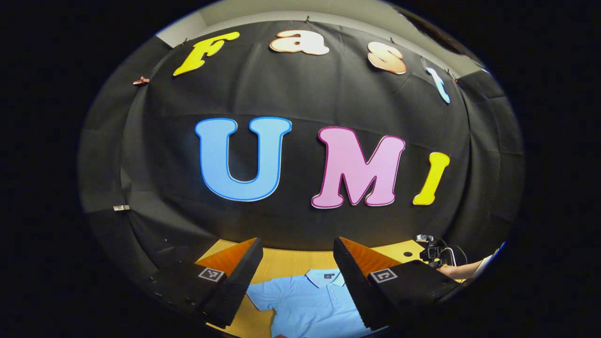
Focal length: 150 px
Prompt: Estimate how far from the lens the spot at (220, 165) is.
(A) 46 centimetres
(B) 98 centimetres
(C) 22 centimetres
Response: A

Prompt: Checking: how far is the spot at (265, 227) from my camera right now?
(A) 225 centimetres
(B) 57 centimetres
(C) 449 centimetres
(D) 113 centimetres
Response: B

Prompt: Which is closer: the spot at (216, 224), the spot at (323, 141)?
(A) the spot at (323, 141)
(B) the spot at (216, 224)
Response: A

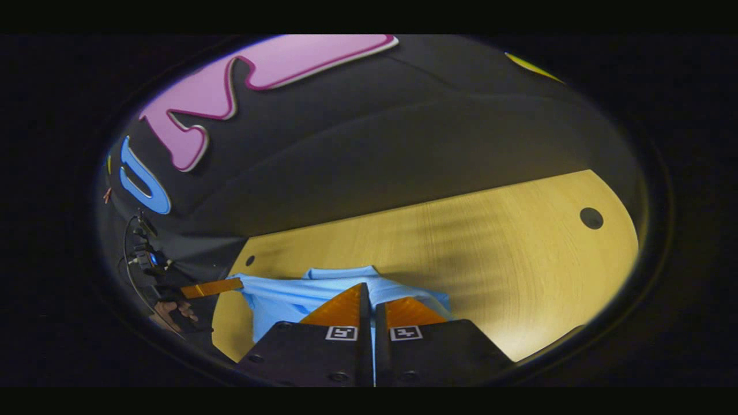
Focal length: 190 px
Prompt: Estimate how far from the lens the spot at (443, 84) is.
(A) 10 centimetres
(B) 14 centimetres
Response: B

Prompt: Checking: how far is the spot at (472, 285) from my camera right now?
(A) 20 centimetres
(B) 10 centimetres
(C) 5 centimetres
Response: A

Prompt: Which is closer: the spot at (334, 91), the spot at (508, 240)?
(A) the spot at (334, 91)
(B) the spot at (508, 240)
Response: A

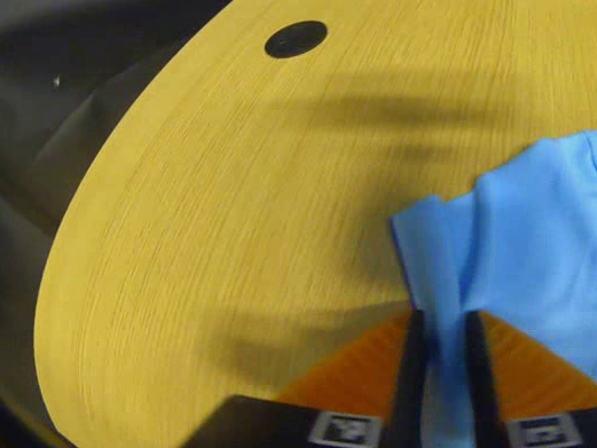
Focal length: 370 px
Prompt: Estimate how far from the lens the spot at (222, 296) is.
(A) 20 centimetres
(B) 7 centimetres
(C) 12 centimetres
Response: A

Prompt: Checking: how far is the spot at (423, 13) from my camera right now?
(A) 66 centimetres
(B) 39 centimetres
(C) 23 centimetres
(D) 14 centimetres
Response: C

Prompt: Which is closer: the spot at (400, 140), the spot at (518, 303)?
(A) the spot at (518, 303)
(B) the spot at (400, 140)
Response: A

